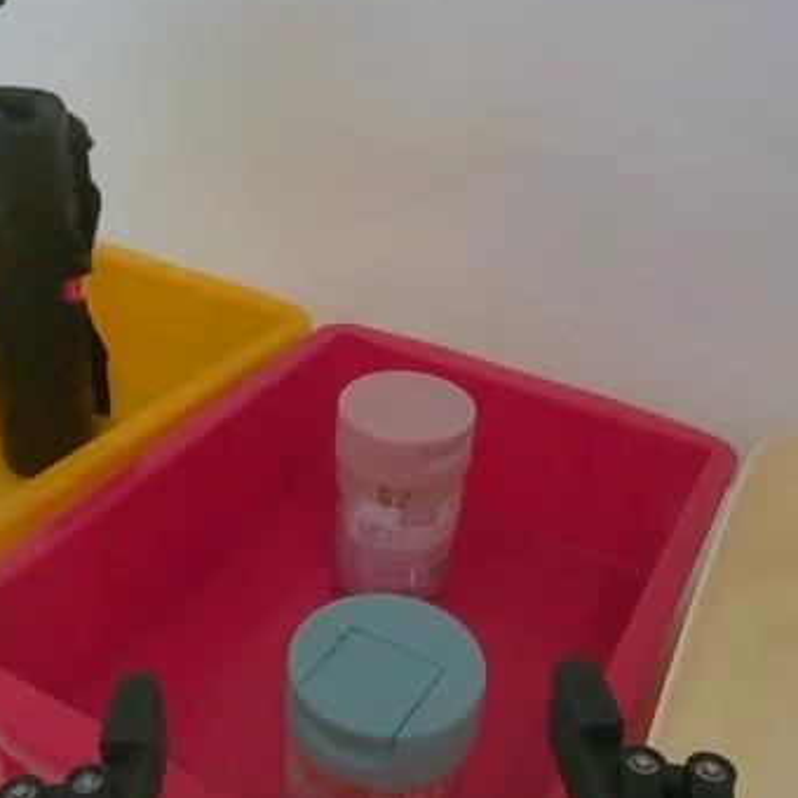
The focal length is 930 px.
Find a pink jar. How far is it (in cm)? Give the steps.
Pixel: (402, 421)
Endpoints: (338, 479), (462, 487)
Apparent size = √((462 - 338)² + (487 - 479)²) = 124 px
Real size ≈ 4.5 cm
Depth = focal length · real size / apparent size = 930 · 4.5 / 124 = 33.8 cm
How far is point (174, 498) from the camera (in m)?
0.334
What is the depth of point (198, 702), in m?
0.321
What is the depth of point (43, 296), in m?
0.367
